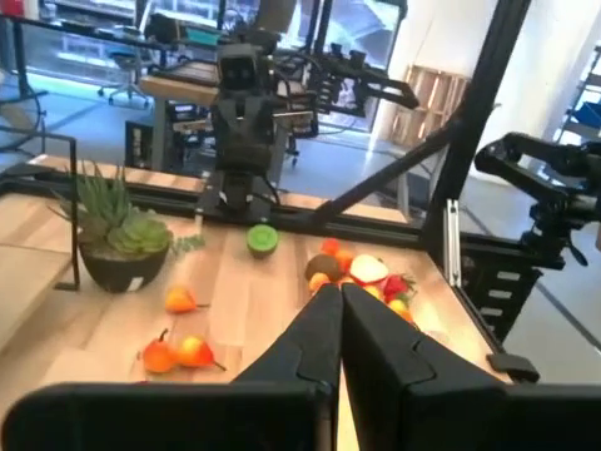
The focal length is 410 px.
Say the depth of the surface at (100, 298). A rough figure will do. 47 cm
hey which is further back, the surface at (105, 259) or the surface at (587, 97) The surface at (587, 97)
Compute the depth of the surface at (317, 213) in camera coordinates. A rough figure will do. 72 cm
